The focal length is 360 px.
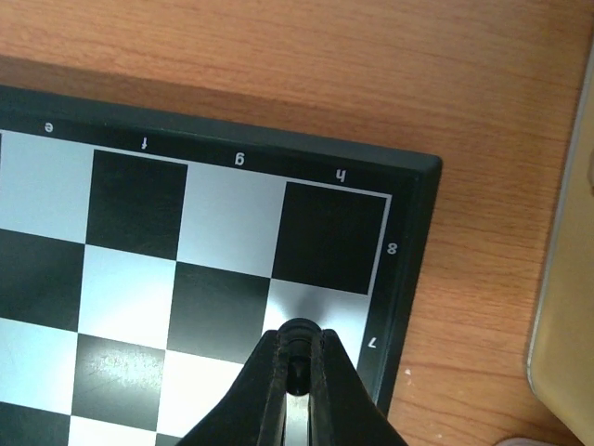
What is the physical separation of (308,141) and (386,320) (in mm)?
62

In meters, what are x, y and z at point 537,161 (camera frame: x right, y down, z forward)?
(0.083, -0.021, 0.123)

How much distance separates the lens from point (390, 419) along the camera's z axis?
0.454 feet

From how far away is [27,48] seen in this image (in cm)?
13.0

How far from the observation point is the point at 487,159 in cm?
12.4

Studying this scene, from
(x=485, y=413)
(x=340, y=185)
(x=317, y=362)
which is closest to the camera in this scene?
(x=317, y=362)

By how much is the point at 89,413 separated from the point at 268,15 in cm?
15.3

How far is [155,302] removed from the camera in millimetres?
121

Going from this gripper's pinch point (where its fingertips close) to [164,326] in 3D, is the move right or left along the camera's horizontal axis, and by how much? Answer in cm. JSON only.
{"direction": "left", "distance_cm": 4.6}

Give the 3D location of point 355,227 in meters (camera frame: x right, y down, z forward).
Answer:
(0.018, 0.002, 0.114)

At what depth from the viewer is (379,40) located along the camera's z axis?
0.400 feet

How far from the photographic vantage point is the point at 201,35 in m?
0.125

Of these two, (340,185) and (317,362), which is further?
(340,185)

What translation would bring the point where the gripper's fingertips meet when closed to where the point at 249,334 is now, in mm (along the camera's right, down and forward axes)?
(-17, 5, 25)

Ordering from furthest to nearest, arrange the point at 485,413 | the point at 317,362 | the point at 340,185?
the point at 485,413 → the point at 340,185 → the point at 317,362

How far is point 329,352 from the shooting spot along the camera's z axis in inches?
2.95

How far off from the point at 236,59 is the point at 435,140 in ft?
0.245

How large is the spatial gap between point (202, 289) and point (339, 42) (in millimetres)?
95

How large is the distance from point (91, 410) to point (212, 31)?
0.459 feet

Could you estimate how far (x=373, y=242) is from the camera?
0.114 metres

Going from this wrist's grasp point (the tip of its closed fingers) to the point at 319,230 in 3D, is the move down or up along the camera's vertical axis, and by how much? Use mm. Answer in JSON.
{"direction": "up", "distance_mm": 30}

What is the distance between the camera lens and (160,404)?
126 millimetres

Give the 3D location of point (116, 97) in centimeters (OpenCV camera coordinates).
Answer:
(-6.5, -4.5, 13.0)

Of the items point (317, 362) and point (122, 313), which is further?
point (122, 313)

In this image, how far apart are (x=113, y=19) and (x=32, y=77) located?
0.122 ft

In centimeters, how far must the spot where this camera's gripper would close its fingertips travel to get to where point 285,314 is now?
2.4
